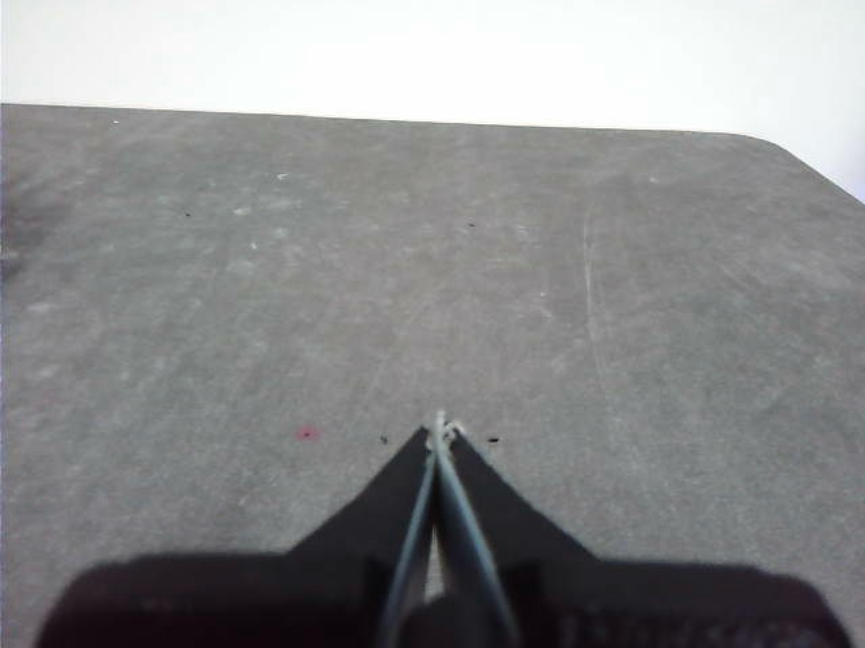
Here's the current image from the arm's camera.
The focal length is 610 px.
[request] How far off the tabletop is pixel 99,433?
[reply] roughly 0.0 in
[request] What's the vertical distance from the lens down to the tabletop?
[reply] roughly 8.5 in
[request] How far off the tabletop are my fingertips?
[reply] roughly 4.6 in
